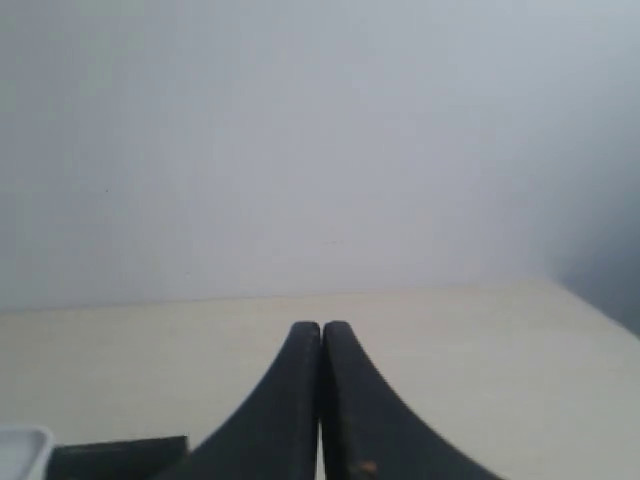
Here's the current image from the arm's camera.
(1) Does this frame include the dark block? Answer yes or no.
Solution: yes
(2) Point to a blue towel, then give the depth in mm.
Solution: This image doesn't seem to have a blue towel in it.
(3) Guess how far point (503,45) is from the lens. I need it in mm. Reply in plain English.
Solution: Along the camera's viewing axis, point (503,45) is 630 mm out.
